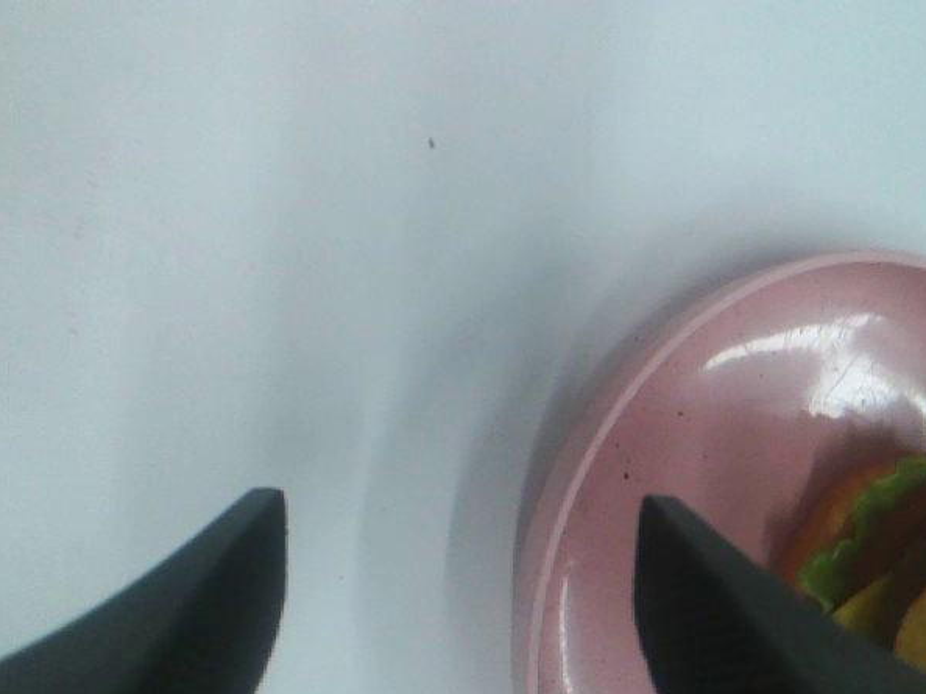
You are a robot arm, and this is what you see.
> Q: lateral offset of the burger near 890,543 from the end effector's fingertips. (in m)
0.114 to the right
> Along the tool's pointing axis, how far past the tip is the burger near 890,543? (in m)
0.074
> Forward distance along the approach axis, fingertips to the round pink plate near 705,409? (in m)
0.091
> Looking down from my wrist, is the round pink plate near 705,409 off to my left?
no
